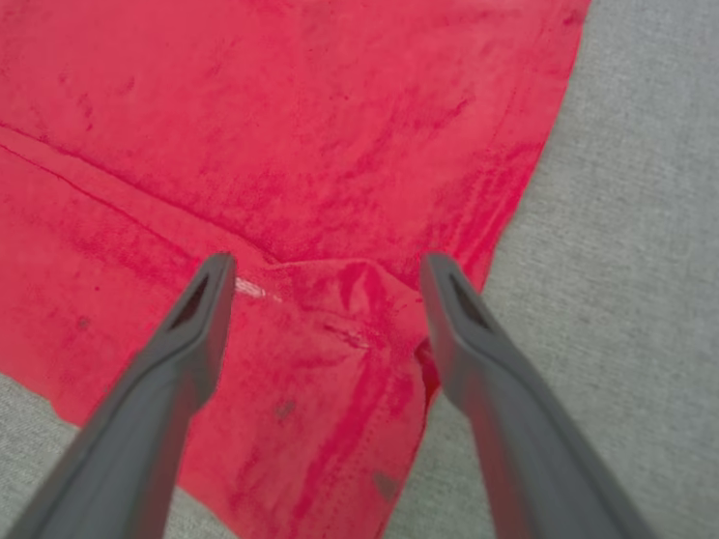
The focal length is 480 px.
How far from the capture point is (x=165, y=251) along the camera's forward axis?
161 mm

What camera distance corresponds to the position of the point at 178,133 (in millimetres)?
179

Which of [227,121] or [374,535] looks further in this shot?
[227,121]

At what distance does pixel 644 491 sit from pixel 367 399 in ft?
0.30

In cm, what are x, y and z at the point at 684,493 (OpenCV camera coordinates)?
(10.2, 7.0, 15.7)

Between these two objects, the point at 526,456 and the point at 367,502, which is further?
the point at 367,502

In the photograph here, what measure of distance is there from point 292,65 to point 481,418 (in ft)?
0.53

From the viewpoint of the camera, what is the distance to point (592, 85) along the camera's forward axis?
0.20 metres

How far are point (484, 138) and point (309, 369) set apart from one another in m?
0.11

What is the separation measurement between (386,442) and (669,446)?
0.09 m

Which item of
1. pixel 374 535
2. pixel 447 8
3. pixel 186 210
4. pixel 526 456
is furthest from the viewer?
pixel 447 8

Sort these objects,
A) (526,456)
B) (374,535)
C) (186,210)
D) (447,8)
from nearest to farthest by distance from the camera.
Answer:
(526,456), (374,535), (186,210), (447,8)

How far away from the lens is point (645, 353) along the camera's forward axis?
0.548 ft

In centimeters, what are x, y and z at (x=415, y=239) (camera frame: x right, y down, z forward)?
(1.9, -1.1, 17.0)

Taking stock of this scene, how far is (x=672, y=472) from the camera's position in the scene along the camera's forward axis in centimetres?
15.8

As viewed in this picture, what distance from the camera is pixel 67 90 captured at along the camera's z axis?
0.18 metres

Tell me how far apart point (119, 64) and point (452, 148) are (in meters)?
0.14

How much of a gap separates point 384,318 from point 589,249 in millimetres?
81

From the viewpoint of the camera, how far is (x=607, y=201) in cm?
18.1

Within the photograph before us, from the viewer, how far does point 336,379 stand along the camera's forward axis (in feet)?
0.50

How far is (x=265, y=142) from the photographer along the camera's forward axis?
0.18 m

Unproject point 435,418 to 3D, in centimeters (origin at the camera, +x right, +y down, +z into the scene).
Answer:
(2.4, 4.8, 15.9)

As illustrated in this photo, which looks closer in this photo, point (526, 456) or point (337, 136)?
point (526, 456)
